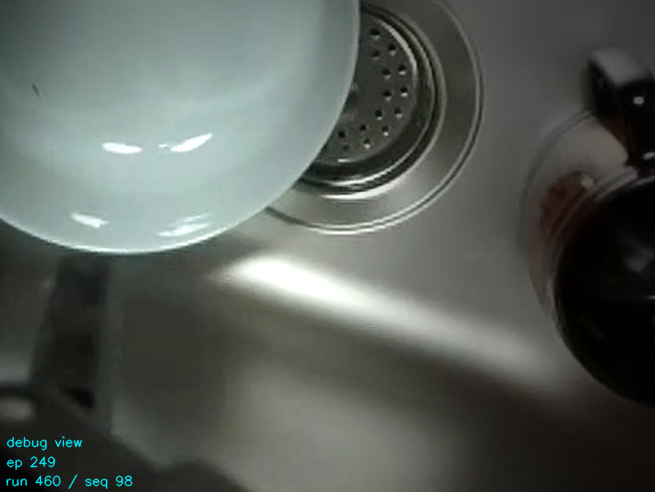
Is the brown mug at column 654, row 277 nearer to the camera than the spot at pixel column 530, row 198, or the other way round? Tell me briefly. That's the brown mug at column 654, row 277.
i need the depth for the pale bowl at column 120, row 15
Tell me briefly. It's about 484 mm away.
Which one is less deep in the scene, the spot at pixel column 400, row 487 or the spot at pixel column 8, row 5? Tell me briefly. Pretty sure it's the spot at pixel column 8, row 5.
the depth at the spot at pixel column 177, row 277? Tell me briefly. Close to 526 mm.
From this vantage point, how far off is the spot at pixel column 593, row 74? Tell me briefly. The camera is 483 mm from the spot at pixel column 593, row 74.
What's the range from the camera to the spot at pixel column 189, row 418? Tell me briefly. Roughly 544 mm.
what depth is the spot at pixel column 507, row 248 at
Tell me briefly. Roughly 525 mm.
